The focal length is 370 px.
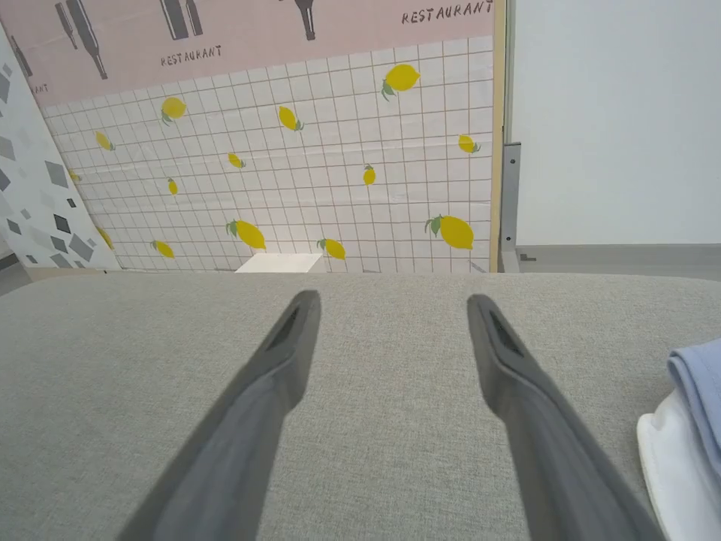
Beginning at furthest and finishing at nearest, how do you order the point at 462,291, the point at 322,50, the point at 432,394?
the point at 322,50 > the point at 462,291 > the point at 432,394

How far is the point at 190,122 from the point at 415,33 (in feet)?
2.019

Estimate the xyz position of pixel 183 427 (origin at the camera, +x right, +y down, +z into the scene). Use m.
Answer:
(-0.134, 0.120, 0.287)

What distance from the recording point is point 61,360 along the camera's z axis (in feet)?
1.288

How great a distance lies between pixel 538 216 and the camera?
100.6 cm

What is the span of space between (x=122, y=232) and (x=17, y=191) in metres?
0.441

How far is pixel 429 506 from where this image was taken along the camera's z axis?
0.209 metres

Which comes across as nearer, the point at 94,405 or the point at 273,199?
the point at 94,405

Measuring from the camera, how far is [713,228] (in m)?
0.890

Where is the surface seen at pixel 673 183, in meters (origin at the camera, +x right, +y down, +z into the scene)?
(0.781, -0.217, 0.867)

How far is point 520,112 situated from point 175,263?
3.762 ft

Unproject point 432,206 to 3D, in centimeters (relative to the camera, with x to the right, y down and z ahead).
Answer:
(18.1, -15.8, 90.4)

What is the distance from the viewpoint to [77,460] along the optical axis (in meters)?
0.276

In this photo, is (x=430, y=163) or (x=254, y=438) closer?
(x=254, y=438)

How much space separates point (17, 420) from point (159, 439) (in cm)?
15.2

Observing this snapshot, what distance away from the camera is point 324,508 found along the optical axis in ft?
0.720

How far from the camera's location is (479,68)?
73.4 centimetres

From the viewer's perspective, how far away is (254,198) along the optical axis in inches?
41.30

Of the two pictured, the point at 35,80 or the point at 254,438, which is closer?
the point at 254,438

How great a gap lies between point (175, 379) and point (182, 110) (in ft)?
2.853

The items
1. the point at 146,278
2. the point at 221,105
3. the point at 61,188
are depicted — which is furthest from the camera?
the point at 61,188

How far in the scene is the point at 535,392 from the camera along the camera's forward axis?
0.239 feet

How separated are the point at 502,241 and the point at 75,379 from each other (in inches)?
36.46
